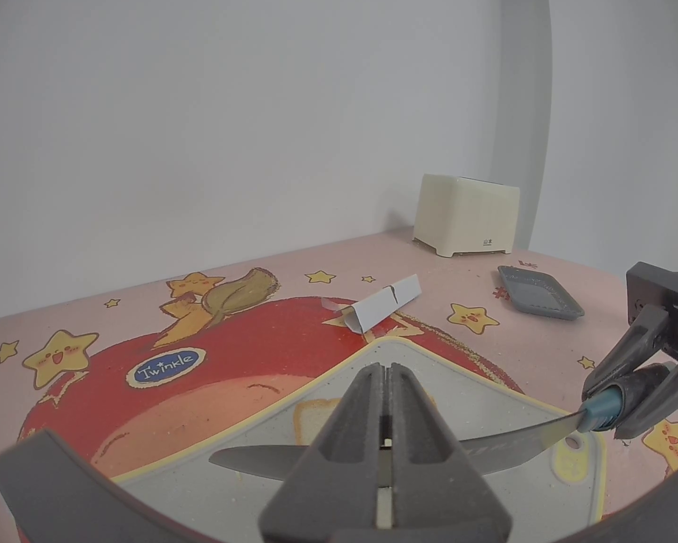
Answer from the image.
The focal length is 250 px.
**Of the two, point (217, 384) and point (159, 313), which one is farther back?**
Point (159, 313).

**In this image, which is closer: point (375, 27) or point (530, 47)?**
Point (375, 27).

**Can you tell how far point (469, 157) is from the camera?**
85.5 centimetres.

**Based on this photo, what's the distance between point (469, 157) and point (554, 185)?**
52.3 centimetres.

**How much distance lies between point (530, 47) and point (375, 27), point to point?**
117.5 centimetres.

